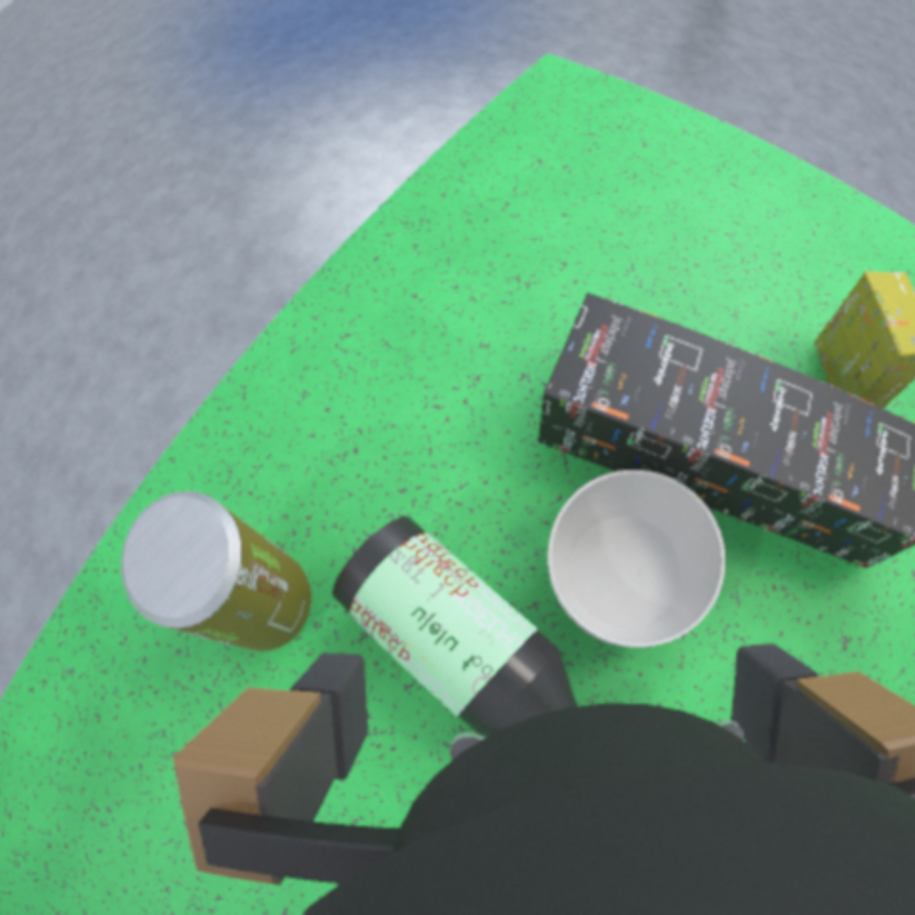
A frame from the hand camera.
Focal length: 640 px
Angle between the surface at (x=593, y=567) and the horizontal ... 0°
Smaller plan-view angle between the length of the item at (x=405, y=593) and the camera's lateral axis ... 43°
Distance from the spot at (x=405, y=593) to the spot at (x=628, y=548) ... 0.144 m
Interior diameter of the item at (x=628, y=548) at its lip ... 0.096 m
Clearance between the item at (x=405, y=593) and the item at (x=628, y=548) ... 0.016 m
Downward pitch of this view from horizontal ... 68°
